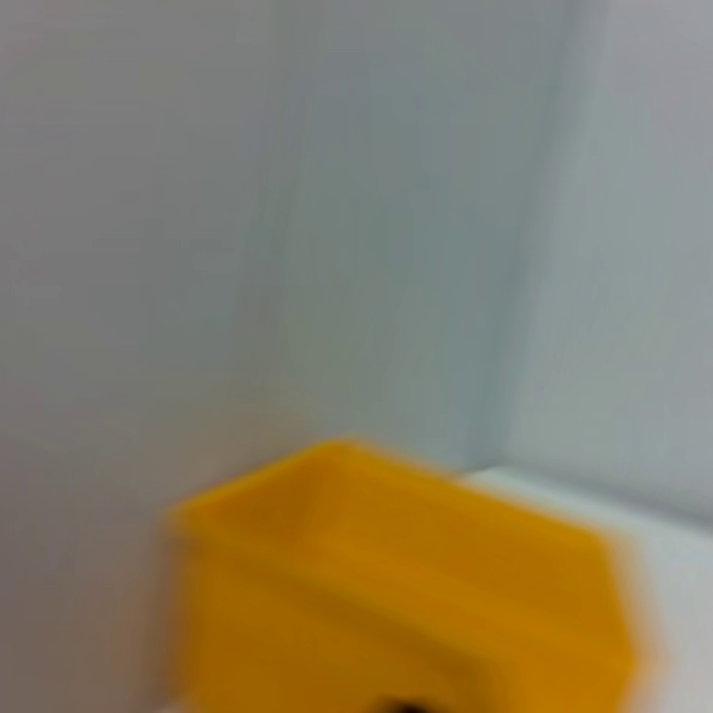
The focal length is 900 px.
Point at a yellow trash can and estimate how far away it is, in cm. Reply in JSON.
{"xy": [446, 608], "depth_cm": 51.7}
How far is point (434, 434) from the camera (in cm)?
75.5
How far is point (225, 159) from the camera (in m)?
0.43
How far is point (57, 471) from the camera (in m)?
0.39
